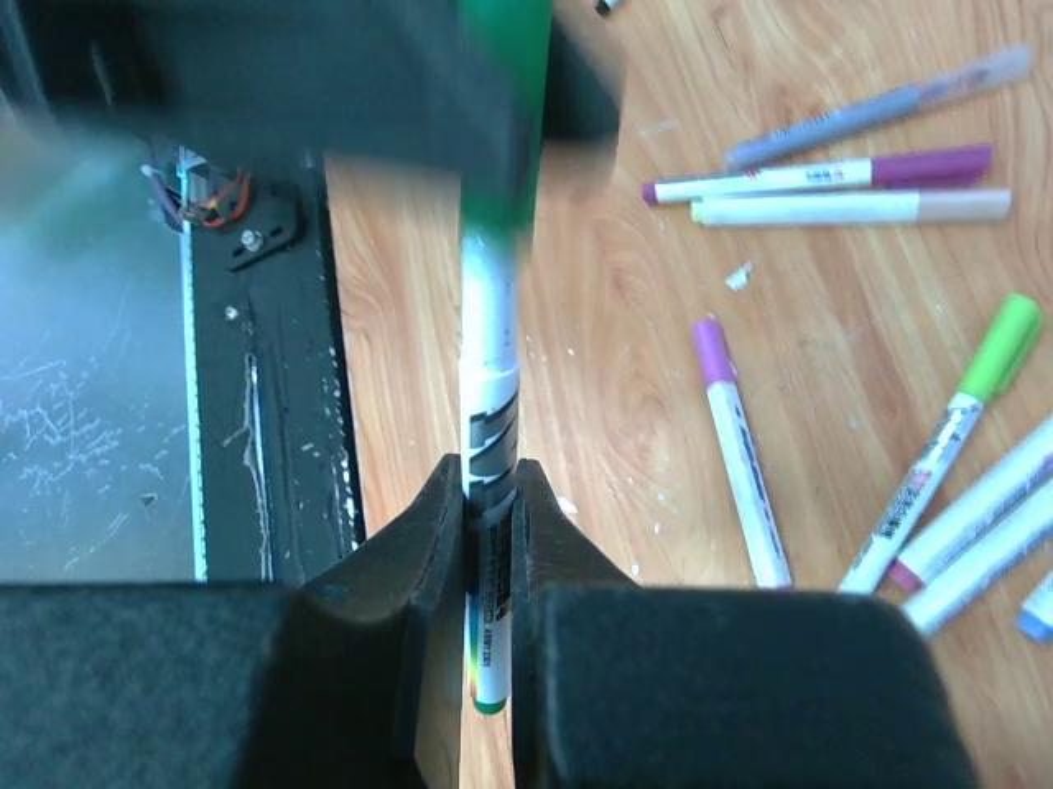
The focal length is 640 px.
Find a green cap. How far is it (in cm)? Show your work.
Location: (1007, 344)
Endpoints: (978, 399), (1030, 300)
Apparent size = sqrt((1030 - 978)^2 + (399 - 300)^2) = 112 px
True size ≈ 4.1 cm
Distance from the camera = focal length * true size / apparent size = 640 * 4.1 / 112 = 23.4 cm
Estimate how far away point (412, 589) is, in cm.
7.5
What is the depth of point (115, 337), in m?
0.492
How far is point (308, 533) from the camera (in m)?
0.374
